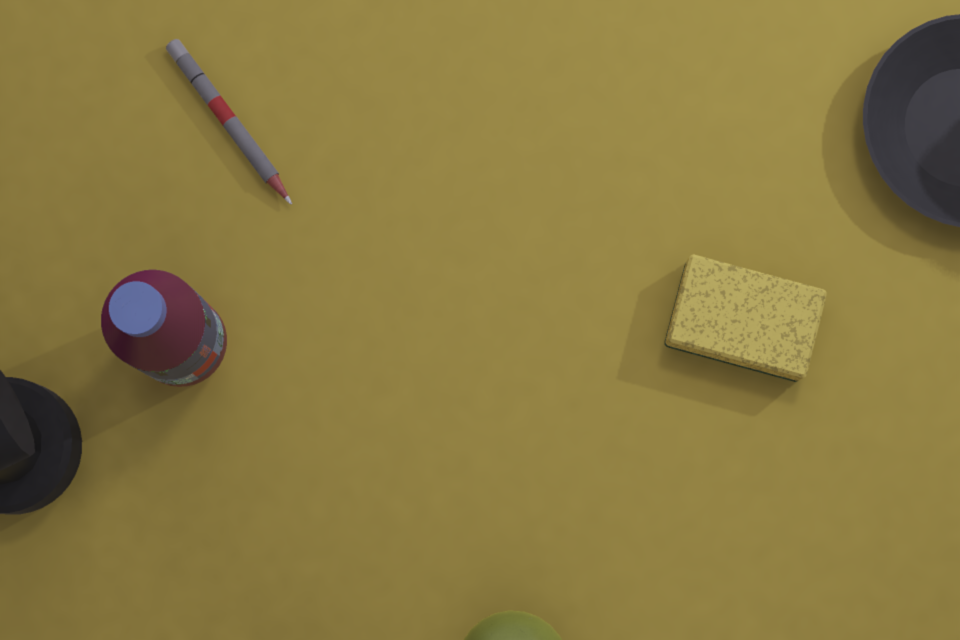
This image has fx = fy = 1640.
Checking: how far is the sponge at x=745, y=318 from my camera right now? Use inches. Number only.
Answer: 41.0
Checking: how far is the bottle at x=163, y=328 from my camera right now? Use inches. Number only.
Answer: 37.2
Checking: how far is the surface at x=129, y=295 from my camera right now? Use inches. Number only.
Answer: 36.5
